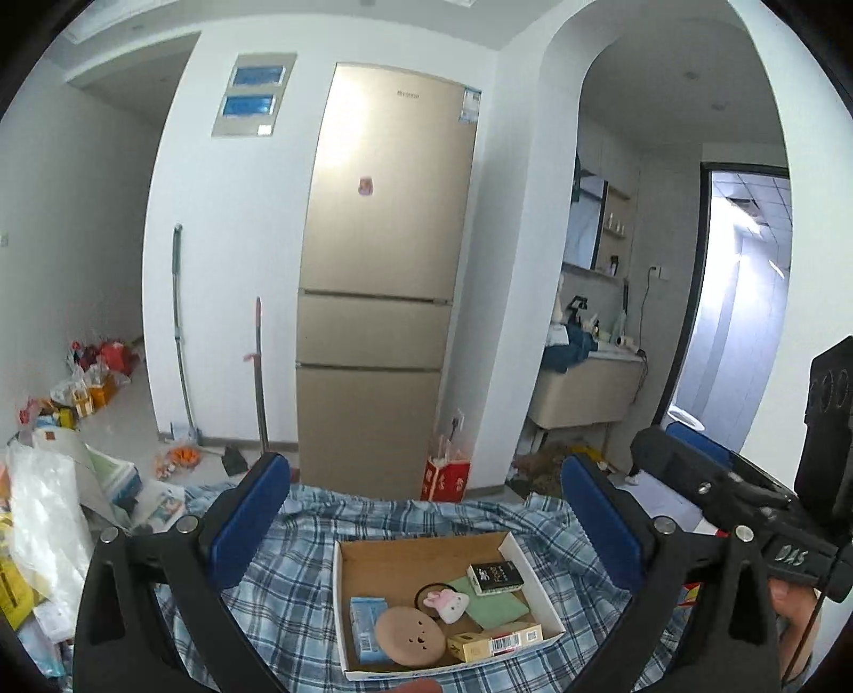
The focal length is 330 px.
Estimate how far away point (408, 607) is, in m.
0.309
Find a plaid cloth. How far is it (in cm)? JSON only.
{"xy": [280, 605], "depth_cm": 27.0}
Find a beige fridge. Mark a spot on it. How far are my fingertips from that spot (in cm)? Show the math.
Where the fingertips would meet: pixel (426, 445), depth: about 13.1 cm
Beige fridge: pixel (395, 150), depth: about 88.8 cm
Ahead = object depth - fingertip depth = 88.8 - 13.1 = 75.7 cm
Right of the fingertips: about -10.1 cm
Down from the fingertips: about -70.1 cm
Distance = sqrt(ahead^2 + right^2 + down^2) = sqrt(75.7^2 + (-10.1)^2 + (-70.1)^2) = 103.7 cm
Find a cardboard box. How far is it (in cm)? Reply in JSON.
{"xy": [392, 571], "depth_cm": 35.9}
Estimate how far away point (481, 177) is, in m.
1.474
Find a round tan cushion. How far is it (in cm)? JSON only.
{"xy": [410, 636], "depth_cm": 24.6}
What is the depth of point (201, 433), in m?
1.501
